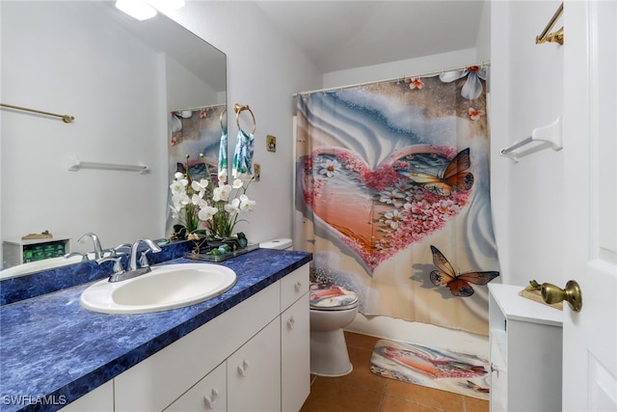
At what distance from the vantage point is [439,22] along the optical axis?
2033 mm

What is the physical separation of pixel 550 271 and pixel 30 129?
6.11 ft

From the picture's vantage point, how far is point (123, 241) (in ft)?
3.63

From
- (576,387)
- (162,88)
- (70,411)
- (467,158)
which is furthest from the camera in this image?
(467,158)

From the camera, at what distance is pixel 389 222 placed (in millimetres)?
2045

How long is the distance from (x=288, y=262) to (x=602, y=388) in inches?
38.4

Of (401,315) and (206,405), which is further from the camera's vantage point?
(401,315)

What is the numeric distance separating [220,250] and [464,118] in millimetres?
1749

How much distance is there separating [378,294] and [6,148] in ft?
6.98

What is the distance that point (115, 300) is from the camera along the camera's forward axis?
861mm

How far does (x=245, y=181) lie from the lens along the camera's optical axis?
69.7 inches

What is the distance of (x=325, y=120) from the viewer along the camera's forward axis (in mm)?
2246

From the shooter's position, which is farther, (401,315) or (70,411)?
(401,315)

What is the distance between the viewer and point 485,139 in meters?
1.76

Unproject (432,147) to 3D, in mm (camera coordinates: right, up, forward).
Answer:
(871, 414, 1910)

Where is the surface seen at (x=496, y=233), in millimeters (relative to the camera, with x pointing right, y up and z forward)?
(1195, -178, 1731)

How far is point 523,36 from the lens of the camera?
4.42 feet

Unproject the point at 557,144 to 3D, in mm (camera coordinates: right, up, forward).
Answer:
(844, 209, 919)

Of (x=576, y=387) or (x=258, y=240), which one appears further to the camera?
(x=258, y=240)

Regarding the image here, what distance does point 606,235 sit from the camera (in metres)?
0.50

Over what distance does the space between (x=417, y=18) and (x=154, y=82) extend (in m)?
1.88

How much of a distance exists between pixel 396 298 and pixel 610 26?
188 cm

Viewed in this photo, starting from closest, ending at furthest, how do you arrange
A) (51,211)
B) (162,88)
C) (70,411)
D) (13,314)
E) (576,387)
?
(70,411)
(576,387)
(13,314)
(51,211)
(162,88)
